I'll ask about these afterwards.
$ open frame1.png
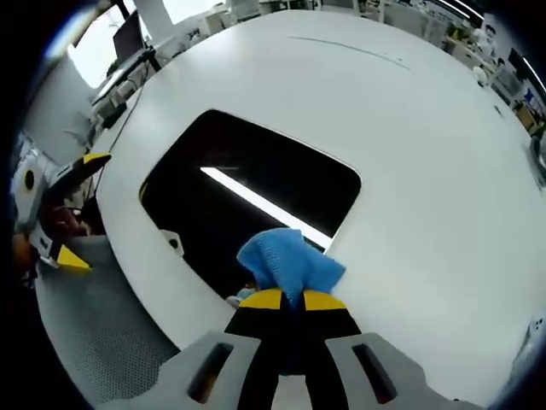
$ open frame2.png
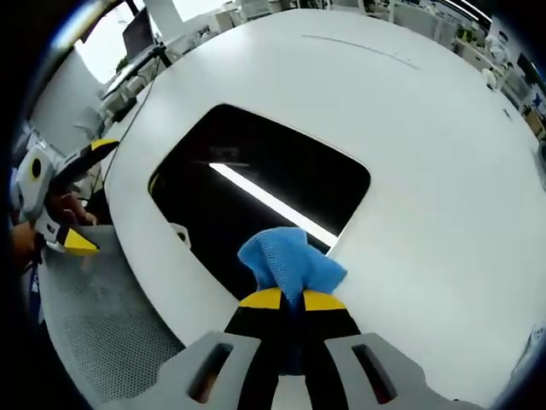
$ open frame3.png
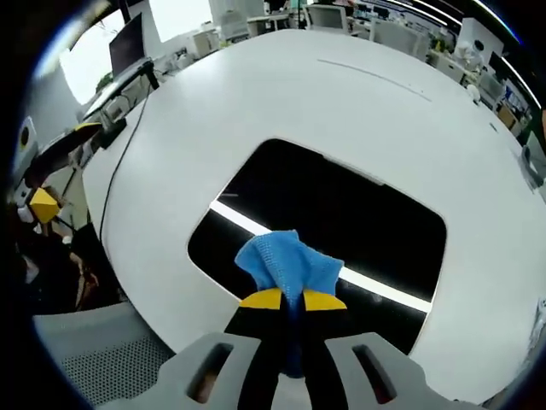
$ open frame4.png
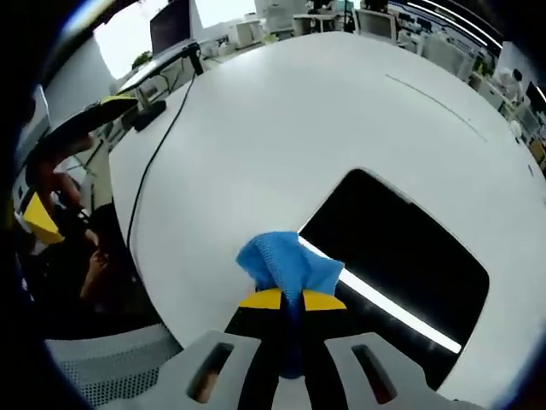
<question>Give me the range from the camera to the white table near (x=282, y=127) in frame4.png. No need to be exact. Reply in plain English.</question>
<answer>About 0.21 metres.</answer>
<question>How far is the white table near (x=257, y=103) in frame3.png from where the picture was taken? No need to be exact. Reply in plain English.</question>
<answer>The white table near (x=257, y=103) in frame3.png sits about 0.24 metres away.</answer>
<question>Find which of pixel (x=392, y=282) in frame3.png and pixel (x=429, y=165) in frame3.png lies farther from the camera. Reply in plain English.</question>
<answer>That's pixel (x=429, y=165) in frame3.png.</answer>
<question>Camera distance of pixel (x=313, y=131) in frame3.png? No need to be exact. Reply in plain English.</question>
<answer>Around 0.20 metres.</answer>
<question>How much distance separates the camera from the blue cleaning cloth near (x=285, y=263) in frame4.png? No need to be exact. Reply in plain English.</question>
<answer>About 0.11 metres.</answer>
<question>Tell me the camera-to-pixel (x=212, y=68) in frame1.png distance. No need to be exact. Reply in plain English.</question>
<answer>Somewhere near 0.28 metres.</answer>
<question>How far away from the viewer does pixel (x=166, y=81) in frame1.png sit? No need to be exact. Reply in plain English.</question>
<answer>Roughly 0.31 metres.</answer>
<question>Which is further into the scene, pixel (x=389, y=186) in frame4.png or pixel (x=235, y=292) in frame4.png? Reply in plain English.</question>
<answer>That would be pixel (x=389, y=186) in frame4.png.</answer>
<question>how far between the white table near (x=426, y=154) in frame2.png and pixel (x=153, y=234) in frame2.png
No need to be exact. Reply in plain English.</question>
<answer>About 0.33 metres apart.</answer>
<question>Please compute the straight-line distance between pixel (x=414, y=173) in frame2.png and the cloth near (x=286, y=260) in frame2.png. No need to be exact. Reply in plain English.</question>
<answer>approx 0.15 metres</answer>
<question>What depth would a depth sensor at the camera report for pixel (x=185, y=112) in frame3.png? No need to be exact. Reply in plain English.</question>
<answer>Pixel (x=185, y=112) in frame3.png sits about 0.26 metres away.</answer>
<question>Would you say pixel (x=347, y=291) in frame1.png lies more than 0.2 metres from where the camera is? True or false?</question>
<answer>False.</answer>
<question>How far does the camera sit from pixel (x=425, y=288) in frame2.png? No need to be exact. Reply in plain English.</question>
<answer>Depth: 0.11 metres.</answer>
